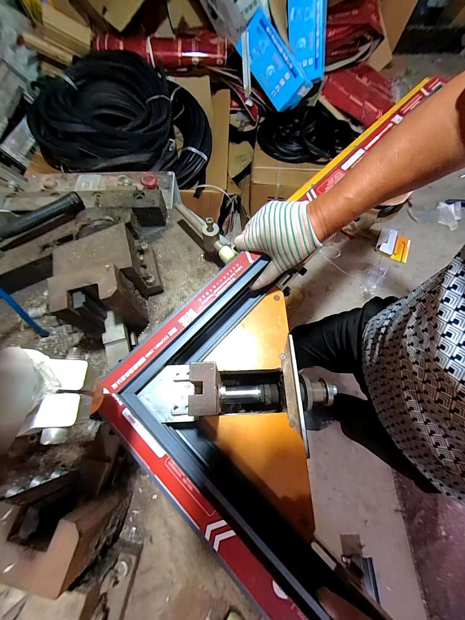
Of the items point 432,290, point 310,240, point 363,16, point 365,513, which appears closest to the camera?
point 432,290

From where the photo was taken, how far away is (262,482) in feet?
1.044

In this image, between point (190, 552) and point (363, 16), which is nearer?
point (190, 552)

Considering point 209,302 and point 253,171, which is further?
point 253,171

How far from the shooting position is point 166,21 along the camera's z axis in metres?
1.325

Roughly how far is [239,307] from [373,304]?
345mm

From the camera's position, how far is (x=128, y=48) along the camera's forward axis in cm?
111.3

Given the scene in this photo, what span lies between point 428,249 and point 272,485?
1808 mm

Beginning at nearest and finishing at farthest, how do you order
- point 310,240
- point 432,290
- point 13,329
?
point 432,290, point 310,240, point 13,329

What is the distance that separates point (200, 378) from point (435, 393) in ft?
0.830

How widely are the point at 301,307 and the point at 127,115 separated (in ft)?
4.064

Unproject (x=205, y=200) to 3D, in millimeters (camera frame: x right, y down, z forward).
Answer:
(-124, -510, 1111)

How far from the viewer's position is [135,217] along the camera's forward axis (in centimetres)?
44.6

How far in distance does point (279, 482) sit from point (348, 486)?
3.303 ft

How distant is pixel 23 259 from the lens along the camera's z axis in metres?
0.389

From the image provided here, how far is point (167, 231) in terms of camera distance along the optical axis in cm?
47.5

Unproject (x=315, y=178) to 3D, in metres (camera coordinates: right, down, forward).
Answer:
(0.180, -0.286, 0.519)

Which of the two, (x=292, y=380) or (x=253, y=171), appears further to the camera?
(x=253, y=171)

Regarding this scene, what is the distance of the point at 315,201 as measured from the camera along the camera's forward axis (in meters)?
0.350

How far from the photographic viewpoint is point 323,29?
4.155 feet

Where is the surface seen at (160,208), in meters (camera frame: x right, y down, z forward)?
(-0.135, -0.189, 0.445)

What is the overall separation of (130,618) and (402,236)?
1927 mm

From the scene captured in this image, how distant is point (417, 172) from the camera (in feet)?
0.947
